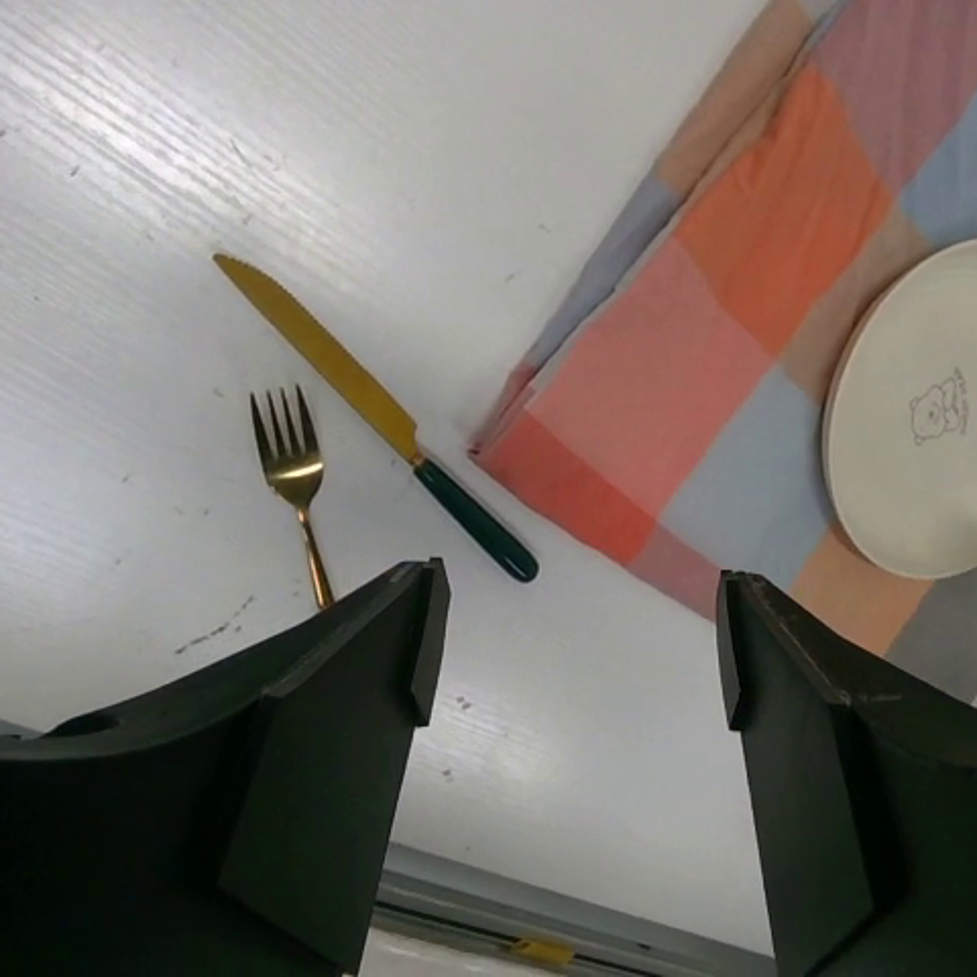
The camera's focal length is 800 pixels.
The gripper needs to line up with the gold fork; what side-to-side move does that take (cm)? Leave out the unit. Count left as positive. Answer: 12.8
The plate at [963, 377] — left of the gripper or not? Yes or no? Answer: No
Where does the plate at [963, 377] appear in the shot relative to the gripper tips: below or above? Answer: Above
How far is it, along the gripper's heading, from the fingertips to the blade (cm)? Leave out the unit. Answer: 17.5
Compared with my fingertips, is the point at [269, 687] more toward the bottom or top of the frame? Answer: Bottom
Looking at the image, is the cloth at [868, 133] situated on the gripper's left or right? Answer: right
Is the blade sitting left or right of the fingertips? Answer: left
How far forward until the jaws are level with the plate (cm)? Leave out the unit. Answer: 27.5
